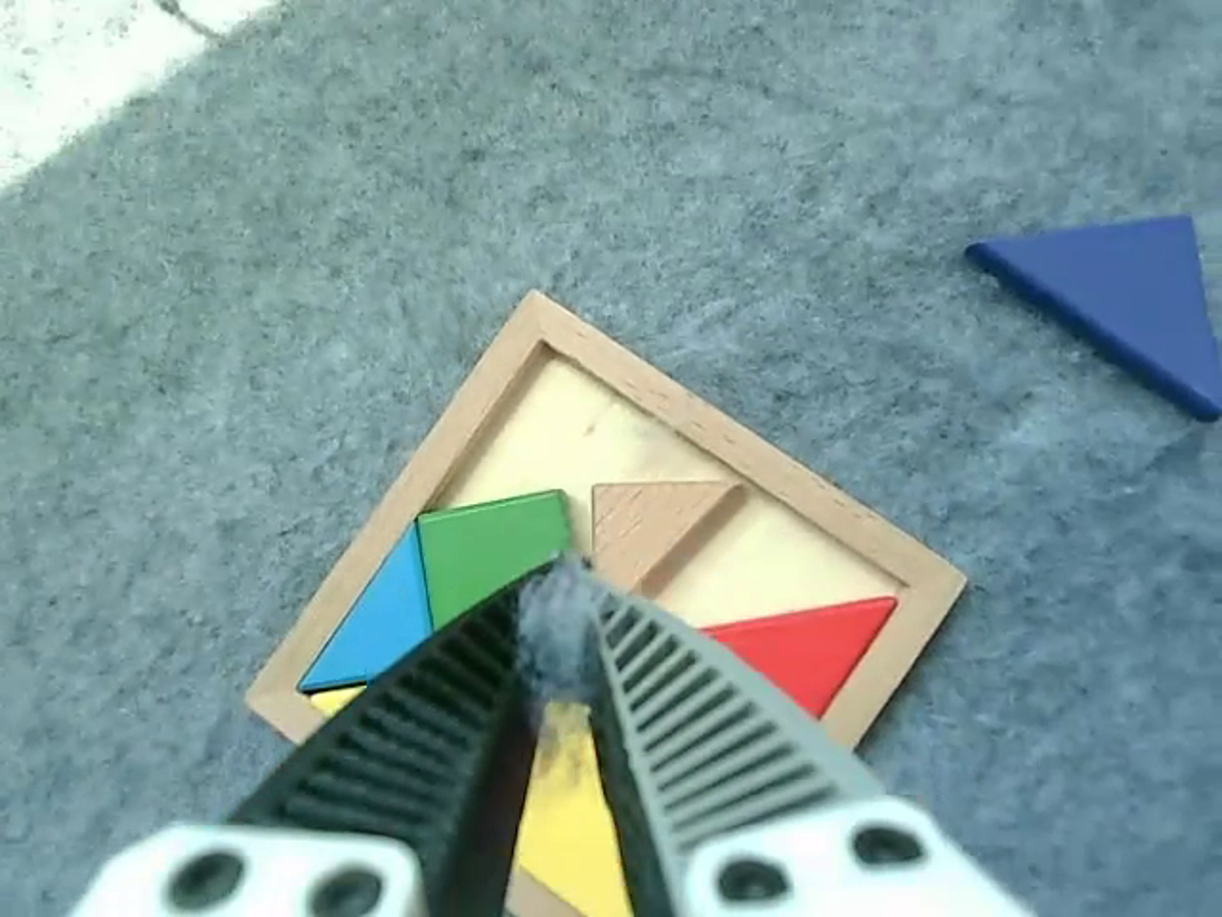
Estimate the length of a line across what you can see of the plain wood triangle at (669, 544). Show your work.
Physical size ≈ 2.3 cm
Edge pixels: (669, 482), (669, 579)
Size in the image = 579 - 482 = 97 px
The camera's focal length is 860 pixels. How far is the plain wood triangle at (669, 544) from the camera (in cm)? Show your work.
Distance = focal length × physical size / size in the image = 860 × 2.3 / 97 = 20.4 cm
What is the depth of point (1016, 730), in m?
0.189
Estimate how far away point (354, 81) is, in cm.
22.9
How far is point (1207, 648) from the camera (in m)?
0.186
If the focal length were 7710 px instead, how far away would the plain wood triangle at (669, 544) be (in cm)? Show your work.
Distance = focal length × physical size / size in the image = 7710 × 2.3 / 97 = 182.8 cm
